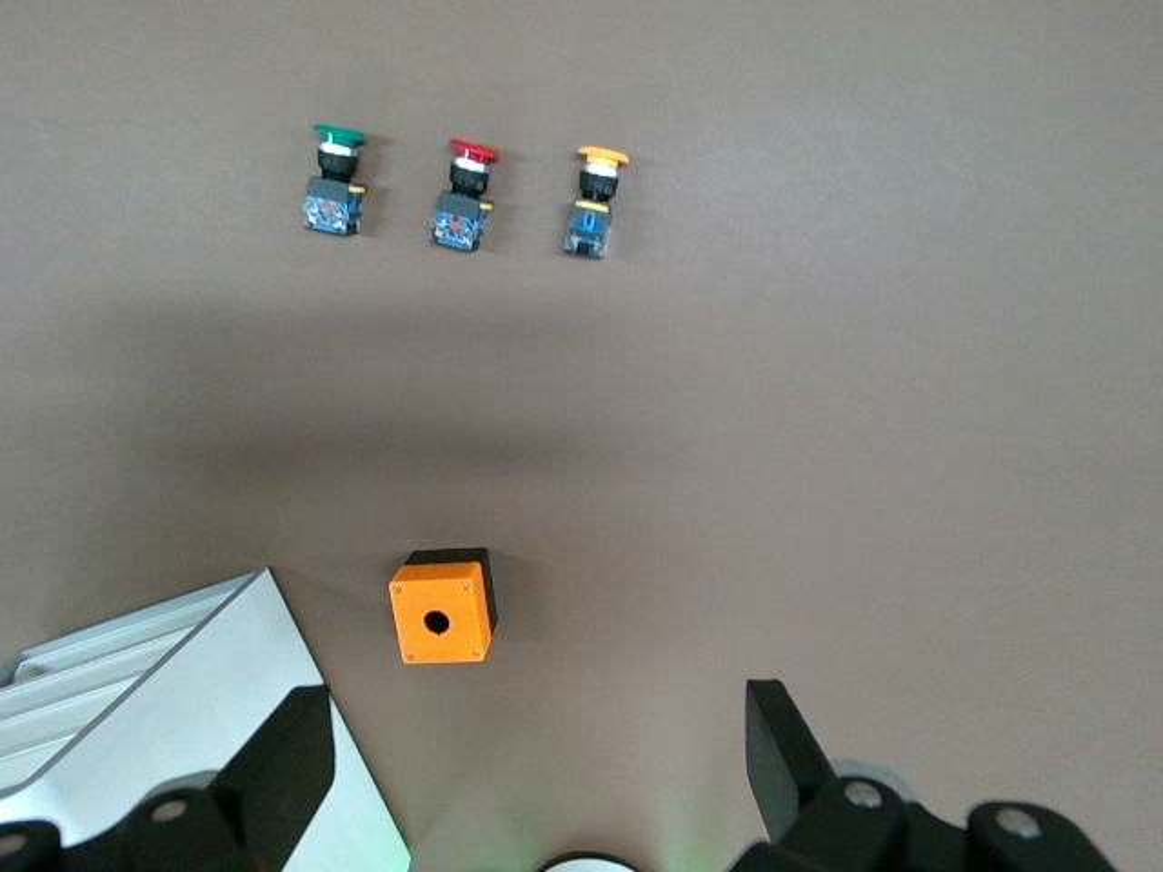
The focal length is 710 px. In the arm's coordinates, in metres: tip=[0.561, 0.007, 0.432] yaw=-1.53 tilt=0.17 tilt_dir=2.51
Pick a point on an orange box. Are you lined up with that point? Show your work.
Orange box: at (442, 591)
Where the gripper would land: (624, 381)
Gap right in the picture ~ -0.146 m
Gap up in the picture ~ -0.165 m
Picture right, in the arm's axes = (cos(yaw), sin(yaw)) = (cos(-1.53), sin(-1.53)) = (0.041, -0.999)
Picture up, in the arm's axes = (-sin(yaw), cos(yaw)) = (0.999, 0.041)
Move = gap right * picture right + gap up * picture up = -0.146 * (0.041, -0.999) + (-0.165) * (0.999, 0.041) = (-0.171, 0.139) m
Target = tip + move = (0.561, 0.007) + (-0.171, 0.139) = (0.390, 0.146) m
Distance to move = sqrt((-0.171)**2 + 0.139**2) = 0.220 m
Lined up (within 0.02 m)? 0.220 >= 0.02, so no
